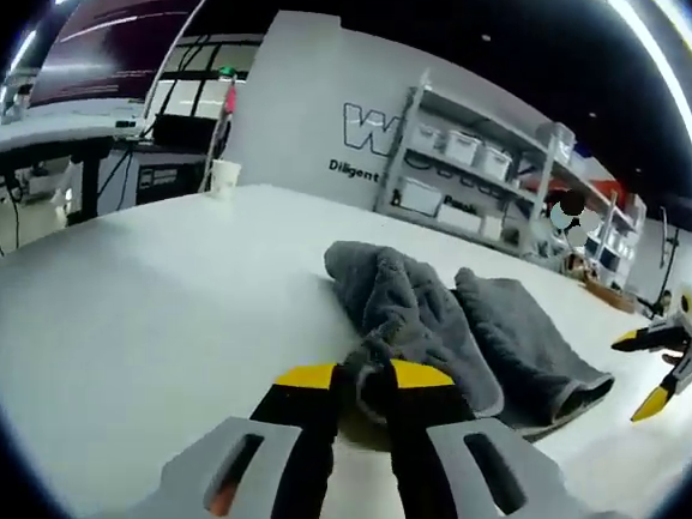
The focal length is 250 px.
Operator: I need to know if point (238, 348) is closer than 0.1 meters to the camera.
A. Yes
B. No
Robot: B.
Operator: How far is point (188, 295) from me, looking through this camera?
A. 0.58 meters
B. 1.03 meters
C. 0.32 meters
D. 0.18 meters
Robot: D.
Operator: If I'm looking through this camera, how far away is point (365, 44)?
A. 3.36 meters
B. 5.46 meters
C. 8.87 meters
D. 2.07 meters
Robot: D.
Operator: I want to know how far point (505, 203) is from the camera.
A. 2.58 meters
B. 4.02 meters
Robot: A.
